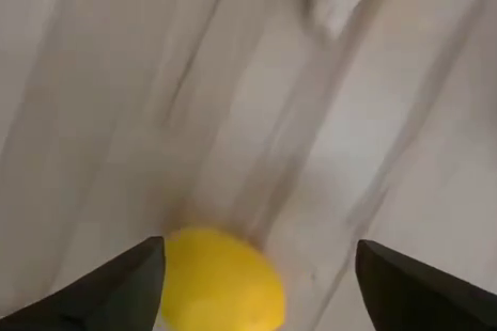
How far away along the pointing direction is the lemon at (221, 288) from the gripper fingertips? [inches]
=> about 0.8 in
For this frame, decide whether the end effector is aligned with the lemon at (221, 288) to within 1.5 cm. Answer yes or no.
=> no
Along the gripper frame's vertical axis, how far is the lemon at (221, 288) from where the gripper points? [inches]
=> down by 1.1 in
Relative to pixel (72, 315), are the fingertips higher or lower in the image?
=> higher
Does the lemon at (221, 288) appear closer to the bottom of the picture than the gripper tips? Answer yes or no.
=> yes
